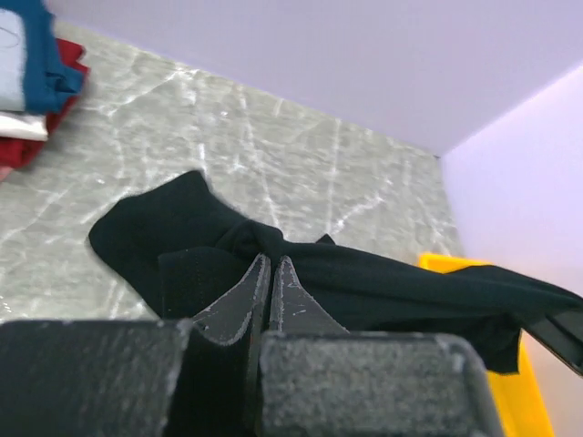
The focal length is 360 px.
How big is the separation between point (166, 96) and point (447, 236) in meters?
0.680

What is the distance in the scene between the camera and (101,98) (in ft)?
1.748

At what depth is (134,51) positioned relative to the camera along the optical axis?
600mm

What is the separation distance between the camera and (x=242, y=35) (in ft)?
2.009

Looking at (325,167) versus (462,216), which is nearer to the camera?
(325,167)

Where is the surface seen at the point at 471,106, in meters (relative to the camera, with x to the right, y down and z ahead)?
(0.422, -0.265, 0.823)

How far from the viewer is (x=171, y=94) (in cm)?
60.3

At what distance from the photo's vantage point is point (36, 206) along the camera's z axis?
0.431 m

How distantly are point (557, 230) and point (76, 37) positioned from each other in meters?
0.946

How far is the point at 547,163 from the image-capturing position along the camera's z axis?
75.1cm

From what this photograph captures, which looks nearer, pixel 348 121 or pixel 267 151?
pixel 267 151

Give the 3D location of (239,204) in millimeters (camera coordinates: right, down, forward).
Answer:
(-83, -27, 581)

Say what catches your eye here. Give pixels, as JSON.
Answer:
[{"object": "black t-shirt", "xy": [392, 291]}]

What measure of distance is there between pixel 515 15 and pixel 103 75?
701mm

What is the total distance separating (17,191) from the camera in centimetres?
42.7

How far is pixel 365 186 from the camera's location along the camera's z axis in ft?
2.506

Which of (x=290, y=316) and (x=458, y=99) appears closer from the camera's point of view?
(x=290, y=316)

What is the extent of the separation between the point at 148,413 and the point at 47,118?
1.718 ft
